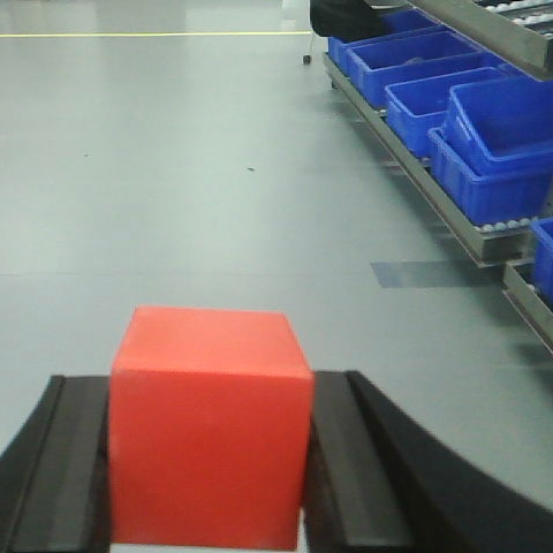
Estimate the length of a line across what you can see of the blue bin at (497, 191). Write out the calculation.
True span ≈ 31.1 cm
Endpoints: (431, 167), (540, 207)
Span in pixels = √((540 − 431)² + (207 − 167)²) = 116 px
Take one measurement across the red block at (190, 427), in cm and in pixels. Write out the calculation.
True span ≈ 3.6 cm
Endpoints: (110, 423), (308, 433)
Span in pixels = √((308 − 110)² + (433 − 423)²) = 198 px
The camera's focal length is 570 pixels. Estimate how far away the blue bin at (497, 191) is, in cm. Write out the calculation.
Depth = focal length × true span ÷ span in pixels = 570 × 31.1 ÷ 116 = 152.8 cm
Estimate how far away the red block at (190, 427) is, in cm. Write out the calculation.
Depth = focal length × true span ÷ span in pixels = 570 × 3.6 ÷ 198 = 10.4 cm
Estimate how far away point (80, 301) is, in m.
1.715
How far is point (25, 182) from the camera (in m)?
2.363
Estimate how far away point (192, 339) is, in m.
0.107
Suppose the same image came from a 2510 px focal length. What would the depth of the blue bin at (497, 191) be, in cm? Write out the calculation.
Depth = focal length × true span ÷ span in pixels = 2510 × 31.1 ÷ 116 = 672.9 cm
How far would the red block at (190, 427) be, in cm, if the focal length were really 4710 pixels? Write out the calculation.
Depth = focal length × true span ÷ span in pixels = 4710 × 3.6 ÷ 198 = 85.6 cm
